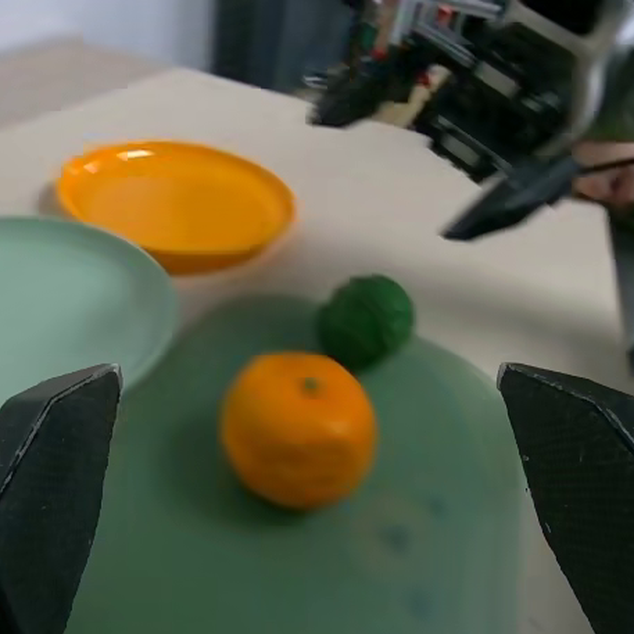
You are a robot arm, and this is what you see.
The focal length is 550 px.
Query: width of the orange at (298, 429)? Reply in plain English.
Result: I'd put it at 6.8 centimeters.
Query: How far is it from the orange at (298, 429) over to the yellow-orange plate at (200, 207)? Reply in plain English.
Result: It comes to 30.1 centimeters.
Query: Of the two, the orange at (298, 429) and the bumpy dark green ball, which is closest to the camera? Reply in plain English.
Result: The orange, by the look of it.
